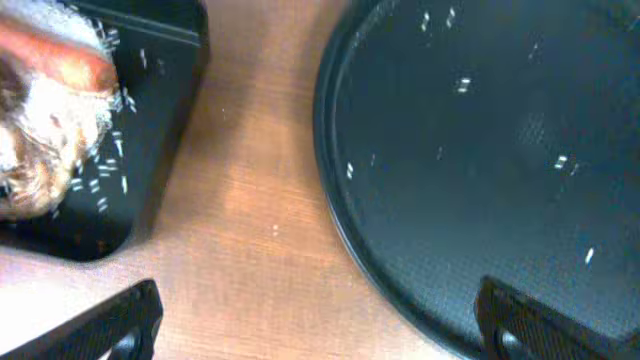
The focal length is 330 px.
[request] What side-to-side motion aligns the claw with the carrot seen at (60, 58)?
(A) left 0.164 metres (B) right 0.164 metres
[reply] (A) left 0.164 metres
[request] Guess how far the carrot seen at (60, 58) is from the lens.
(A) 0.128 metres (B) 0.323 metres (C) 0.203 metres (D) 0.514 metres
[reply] (C) 0.203 metres
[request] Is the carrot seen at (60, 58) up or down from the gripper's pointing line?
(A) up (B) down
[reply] (A) up
